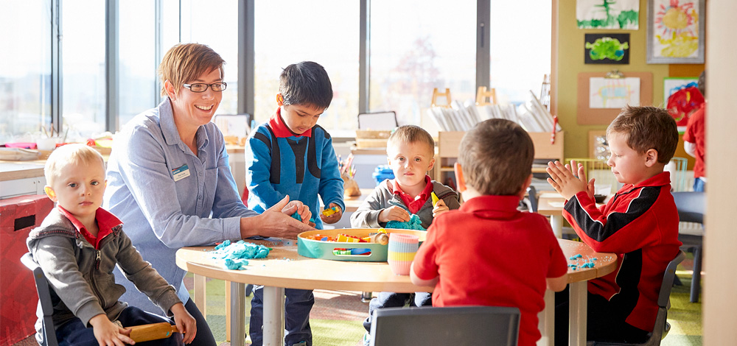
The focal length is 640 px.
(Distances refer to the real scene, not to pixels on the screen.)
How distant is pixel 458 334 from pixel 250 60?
5378 mm

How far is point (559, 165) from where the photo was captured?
1.84 metres

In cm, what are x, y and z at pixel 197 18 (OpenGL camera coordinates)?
(-166, 150, -624)

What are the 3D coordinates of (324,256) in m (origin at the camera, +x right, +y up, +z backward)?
(-0.11, -0.21, -1.61)

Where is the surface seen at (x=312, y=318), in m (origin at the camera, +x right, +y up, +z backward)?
(-0.29, -0.75, -3.33)

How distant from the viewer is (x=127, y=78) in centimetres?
519

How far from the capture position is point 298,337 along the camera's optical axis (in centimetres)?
233

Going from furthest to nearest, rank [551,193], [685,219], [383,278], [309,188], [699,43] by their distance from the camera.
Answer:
[699,43] > [551,193] > [685,219] > [309,188] > [383,278]

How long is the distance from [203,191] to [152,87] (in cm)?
408

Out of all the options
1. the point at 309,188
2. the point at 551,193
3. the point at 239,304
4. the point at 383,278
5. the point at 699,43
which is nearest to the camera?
the point at 383,278

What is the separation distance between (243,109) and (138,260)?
4.64 metres

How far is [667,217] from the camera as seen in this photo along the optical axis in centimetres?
174

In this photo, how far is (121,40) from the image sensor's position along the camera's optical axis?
5.02 meters

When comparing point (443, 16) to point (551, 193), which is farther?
point (443, 16)

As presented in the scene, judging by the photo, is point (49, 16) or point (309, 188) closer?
point (309, 188)

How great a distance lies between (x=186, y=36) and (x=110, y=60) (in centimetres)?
144

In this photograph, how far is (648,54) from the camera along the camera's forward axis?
17.9ft

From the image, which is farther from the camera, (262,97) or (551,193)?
(262,97)

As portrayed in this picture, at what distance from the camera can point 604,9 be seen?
541 centimetres

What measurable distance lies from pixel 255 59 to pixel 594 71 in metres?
3.12

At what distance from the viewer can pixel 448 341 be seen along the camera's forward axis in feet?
3.90

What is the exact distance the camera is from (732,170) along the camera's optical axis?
2.64 feet

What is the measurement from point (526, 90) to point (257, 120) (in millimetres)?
2559
